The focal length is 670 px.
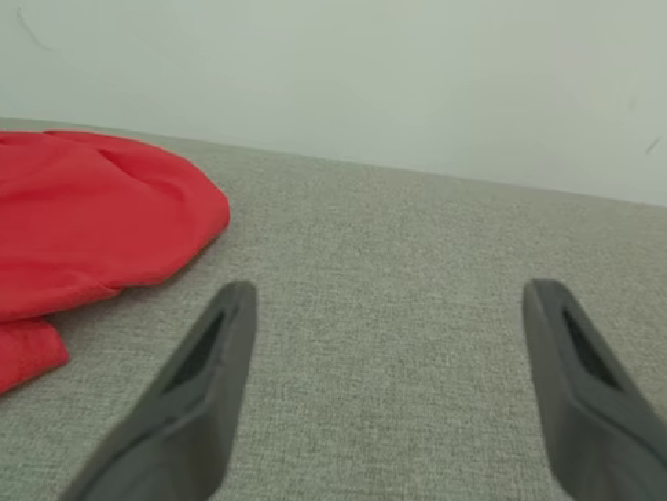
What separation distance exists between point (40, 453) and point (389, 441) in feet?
0.37

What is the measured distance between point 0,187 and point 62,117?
35.9cm

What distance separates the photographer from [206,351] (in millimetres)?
95

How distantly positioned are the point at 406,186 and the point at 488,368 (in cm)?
18.6

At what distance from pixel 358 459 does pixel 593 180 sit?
1.610 ft

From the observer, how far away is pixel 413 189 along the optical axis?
416mm

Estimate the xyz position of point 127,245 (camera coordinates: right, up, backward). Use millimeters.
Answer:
(-85, 2, -280)

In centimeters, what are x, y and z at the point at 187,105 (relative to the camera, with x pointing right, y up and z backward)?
(-13.1, 13.1, -61.3)

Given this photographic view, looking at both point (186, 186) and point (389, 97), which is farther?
point (389, 97)

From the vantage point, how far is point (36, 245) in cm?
27.3

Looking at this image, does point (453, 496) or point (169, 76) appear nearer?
point (453, 496)

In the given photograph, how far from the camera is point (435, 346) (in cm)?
26.6

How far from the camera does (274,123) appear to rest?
0.61m

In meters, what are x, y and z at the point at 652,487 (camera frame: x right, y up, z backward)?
(0.034, -0.025, -0.066)

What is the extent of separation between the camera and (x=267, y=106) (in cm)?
60.7

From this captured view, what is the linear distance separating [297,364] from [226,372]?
165 mm

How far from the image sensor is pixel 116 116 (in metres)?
0.62

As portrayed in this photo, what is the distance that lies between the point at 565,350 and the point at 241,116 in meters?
0.56

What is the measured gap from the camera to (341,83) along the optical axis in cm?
59.4

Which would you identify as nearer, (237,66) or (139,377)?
(139,377)

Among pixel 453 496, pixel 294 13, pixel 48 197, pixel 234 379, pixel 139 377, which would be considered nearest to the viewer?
pixel 234 379

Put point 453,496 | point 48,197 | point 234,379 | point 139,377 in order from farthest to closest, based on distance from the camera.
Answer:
1. point 48,197
2. point 139,377
3. point 453,496
4. point 234,379

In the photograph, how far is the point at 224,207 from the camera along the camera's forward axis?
1.065ft
